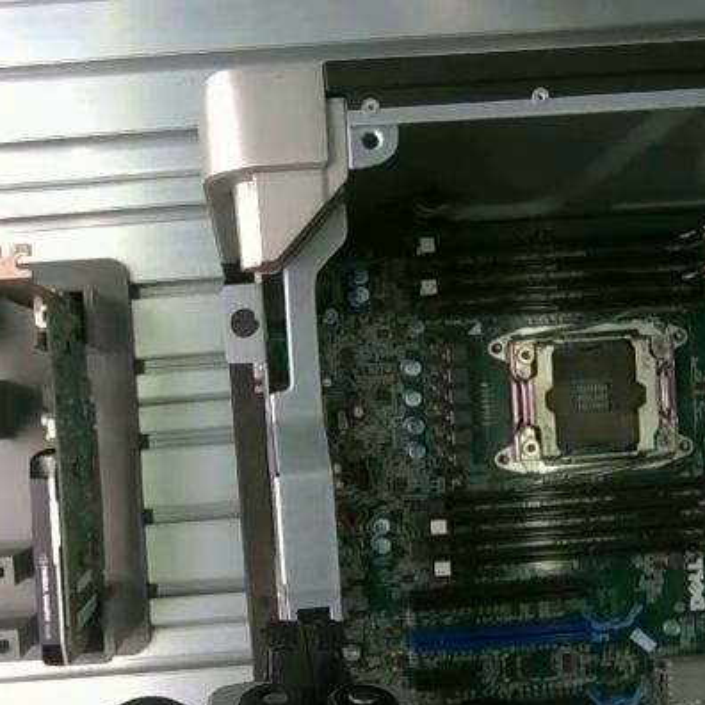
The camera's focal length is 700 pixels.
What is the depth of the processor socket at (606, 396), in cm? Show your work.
True span ≈ 8.3 cm
Edges: (511, 403), (675, 392)
Span in pixels = √((675 − 511)² + (403 − 392)²) = 164 px
Depth = focal length × true span / span in pixels = 700 × 8.3 / 164 = 35.4 cm
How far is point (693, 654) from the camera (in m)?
0.358
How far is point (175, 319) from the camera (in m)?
0.371
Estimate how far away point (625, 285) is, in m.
0.350
